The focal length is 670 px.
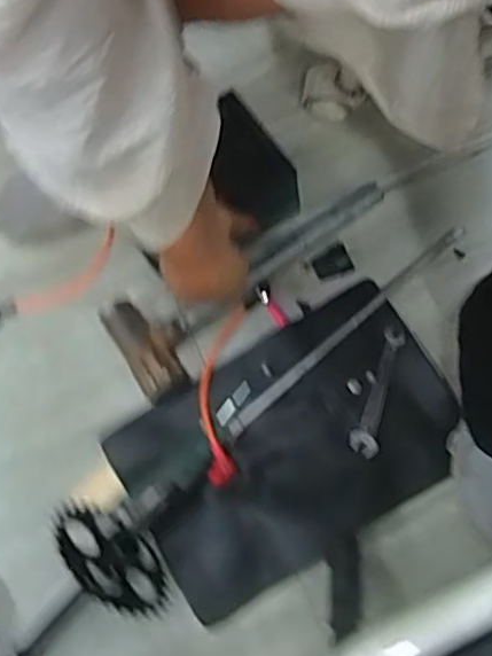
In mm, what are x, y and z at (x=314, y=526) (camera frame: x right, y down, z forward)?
(62, 173, 584)

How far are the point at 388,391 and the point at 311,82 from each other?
31.6cm

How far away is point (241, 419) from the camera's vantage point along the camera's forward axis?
613mm

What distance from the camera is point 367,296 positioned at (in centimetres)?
63.4

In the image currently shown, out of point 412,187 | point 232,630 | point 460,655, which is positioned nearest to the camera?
point 460,655

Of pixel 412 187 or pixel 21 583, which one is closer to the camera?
pixel 21 583

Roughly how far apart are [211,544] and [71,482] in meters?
0.14

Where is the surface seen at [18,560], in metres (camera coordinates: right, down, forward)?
(-0.186, 0.194, 0.597)

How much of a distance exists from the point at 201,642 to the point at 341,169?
459 mm

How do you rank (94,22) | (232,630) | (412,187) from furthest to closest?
(412,187)
(232,630)
(94,22)

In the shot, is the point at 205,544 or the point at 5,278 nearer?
the point at 205,544

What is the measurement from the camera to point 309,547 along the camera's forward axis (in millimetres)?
581

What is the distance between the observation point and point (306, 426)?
1.995 feet

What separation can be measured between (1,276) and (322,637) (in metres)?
0.46

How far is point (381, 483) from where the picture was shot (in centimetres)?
58.8

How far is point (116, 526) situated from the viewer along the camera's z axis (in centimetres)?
59.9

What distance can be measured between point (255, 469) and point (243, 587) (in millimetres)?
98

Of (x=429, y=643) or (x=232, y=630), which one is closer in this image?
(x=429, y=643)

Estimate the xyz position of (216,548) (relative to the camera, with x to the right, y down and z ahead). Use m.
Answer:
(-0.023, 0.191, 0.592)

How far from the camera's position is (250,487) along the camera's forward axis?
601 mm

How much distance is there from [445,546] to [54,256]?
475 millimetres

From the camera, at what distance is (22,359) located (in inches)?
26.27

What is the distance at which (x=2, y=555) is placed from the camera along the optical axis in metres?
0.60
